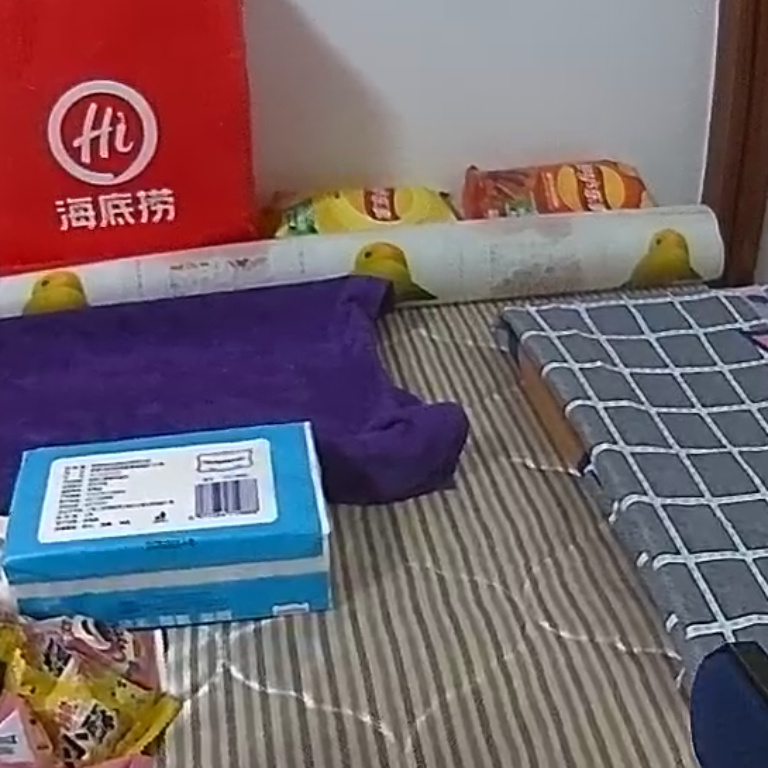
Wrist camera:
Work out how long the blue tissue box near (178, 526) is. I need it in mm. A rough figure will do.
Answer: 155 millimetres
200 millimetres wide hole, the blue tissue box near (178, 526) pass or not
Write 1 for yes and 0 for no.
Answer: 1
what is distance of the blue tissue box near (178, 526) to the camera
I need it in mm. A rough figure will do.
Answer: 394 millimetres
